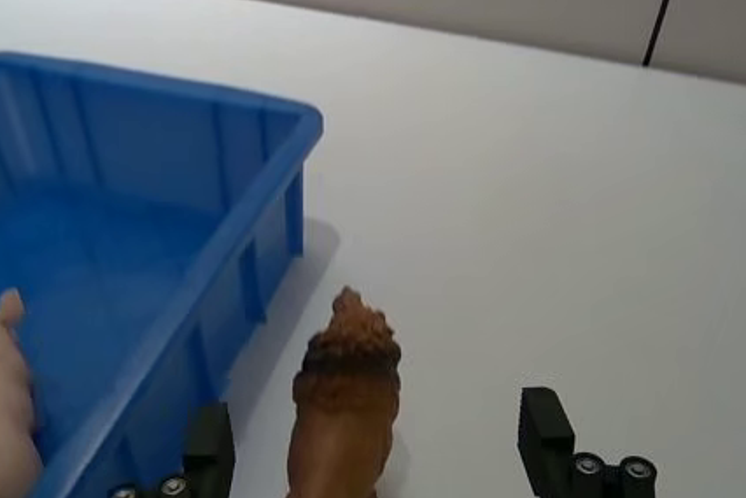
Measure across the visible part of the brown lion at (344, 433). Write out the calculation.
Actual span ≈ 3.0 cm
Opposite edges: (294, 426), (391, 441)
Apparent span = sqrt((391 - 294)^2 + (441 - 426)^2) = 98 px
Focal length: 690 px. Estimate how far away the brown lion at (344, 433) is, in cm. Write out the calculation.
Depth = focal length * actual span / apparent span = 690 * 3.0 / 98 = 21.1 cm
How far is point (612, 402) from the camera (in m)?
0.282
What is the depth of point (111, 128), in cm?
33.9
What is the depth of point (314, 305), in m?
0.317
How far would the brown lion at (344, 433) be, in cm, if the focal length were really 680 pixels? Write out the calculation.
Depth = focal length * actual span / apparent span = 680 * 3.0 / 98 = 20.8 cm
